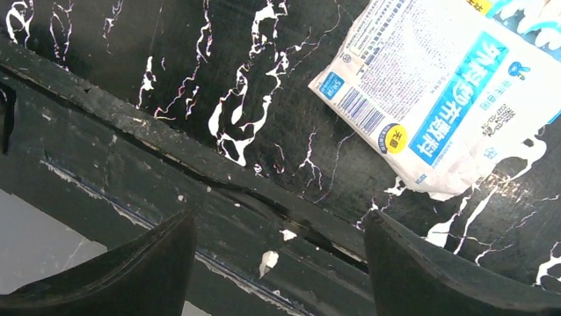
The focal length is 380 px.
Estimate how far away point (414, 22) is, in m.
0.199
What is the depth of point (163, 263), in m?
0.108
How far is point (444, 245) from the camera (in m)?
0.259
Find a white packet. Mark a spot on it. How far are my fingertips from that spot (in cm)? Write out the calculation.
Where the fingertips would meet: at (279, 216), depth ≈ 14.9 cm
White packet: at (440, 84), depth ≈ 20.3 cm
Ahead = object depth - fingertip depth = 20.3 - 14.9 = 5.4 cm
Right of the fingertips ≈ 8.5 cm
Down from the fingertips ≈ -6.3 cm
Distance = sqrt(ahead^2 + right^2 + down^2) = sqrt(5.4^2 + 8.5^2 + (-6.3)^2) = 11.9 cm
